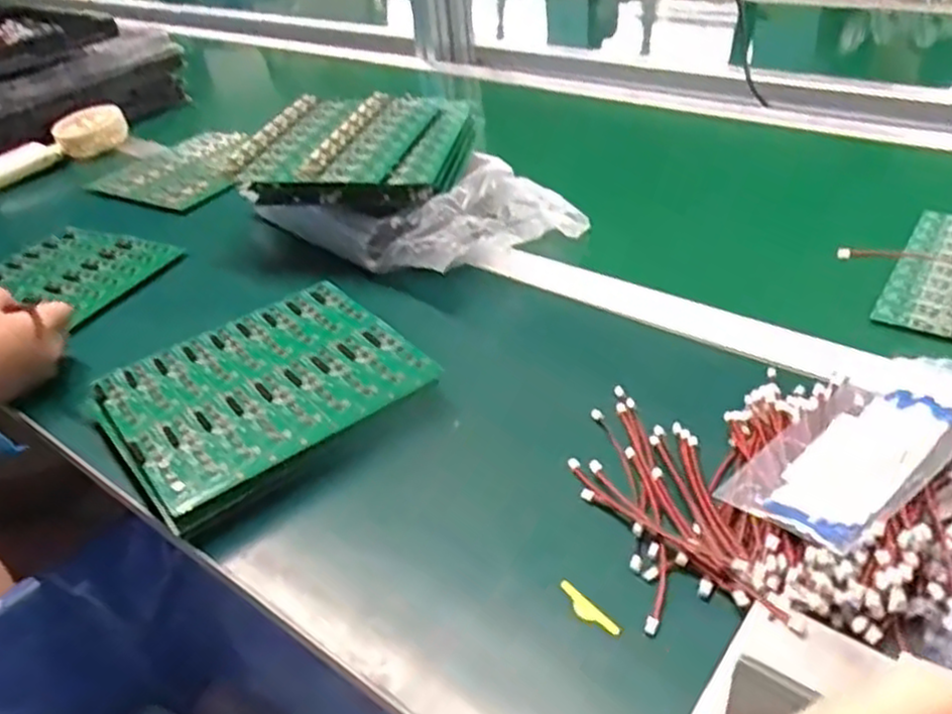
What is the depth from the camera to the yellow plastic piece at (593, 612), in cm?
41.2
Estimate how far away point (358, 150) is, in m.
0.724
